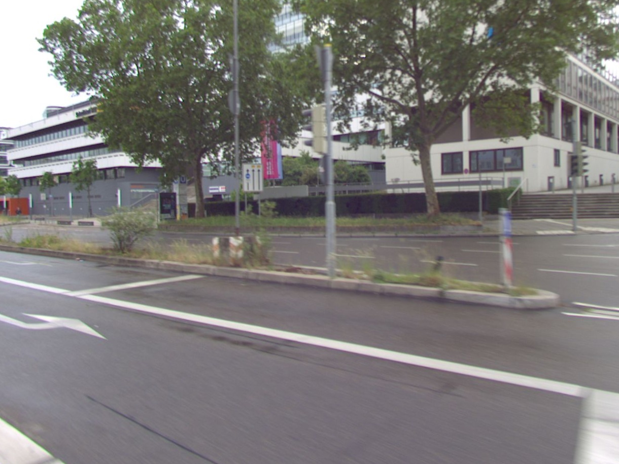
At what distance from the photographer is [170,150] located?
36.1 m

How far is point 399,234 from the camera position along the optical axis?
23965mm

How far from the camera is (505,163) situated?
2990cm

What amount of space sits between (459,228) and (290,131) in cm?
1471

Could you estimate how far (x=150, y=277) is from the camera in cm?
1295

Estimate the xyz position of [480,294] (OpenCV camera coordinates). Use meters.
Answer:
(2.75, 0.98, 8.15)

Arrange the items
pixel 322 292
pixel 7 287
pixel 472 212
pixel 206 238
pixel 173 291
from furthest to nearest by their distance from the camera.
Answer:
pixel 206 238, pixel 472 212, pixel 7 287, pixel 173 291, pixel 322 292

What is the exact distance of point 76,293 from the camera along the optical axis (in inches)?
435

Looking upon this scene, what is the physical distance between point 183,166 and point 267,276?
90.6 feet

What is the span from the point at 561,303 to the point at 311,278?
16.6 feet

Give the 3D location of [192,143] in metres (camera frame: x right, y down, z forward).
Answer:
(-7.96, -5.88, 34.27)

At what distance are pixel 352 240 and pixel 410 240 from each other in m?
2.80

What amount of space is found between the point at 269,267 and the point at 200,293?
1.70 metres

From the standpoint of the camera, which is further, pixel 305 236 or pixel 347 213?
pixel 347 213

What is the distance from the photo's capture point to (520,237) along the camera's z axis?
22.2 meters

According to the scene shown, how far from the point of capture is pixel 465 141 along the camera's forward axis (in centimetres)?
3777

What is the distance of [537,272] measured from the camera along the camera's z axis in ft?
38.1

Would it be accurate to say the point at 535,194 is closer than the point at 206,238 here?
No

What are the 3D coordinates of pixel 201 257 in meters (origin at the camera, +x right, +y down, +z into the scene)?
(-2.57, 0.58, 12.13)

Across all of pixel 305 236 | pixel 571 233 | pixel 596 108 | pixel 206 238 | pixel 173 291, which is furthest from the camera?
pixel 596 108

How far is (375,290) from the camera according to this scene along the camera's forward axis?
29.2 feet

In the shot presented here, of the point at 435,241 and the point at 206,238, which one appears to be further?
the point at 206,238

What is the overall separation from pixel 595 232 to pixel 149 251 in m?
18.9
